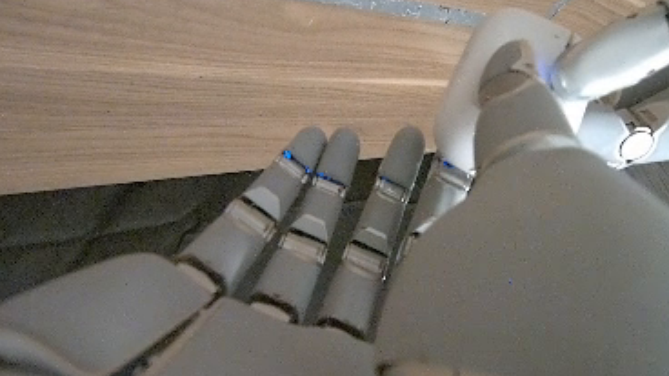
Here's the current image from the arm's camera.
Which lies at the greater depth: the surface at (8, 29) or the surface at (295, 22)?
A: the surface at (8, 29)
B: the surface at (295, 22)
B

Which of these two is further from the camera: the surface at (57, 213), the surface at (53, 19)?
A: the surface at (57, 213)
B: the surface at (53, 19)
A

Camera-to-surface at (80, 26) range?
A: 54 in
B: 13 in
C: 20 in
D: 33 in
B

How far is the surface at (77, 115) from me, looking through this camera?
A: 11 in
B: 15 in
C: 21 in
B

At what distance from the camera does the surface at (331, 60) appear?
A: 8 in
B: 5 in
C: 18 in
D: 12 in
C

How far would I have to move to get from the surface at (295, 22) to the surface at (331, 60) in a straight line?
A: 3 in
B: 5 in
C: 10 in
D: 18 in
A

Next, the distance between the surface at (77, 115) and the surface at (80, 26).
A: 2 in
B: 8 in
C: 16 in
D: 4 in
D

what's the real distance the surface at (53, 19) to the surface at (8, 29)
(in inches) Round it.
1 in

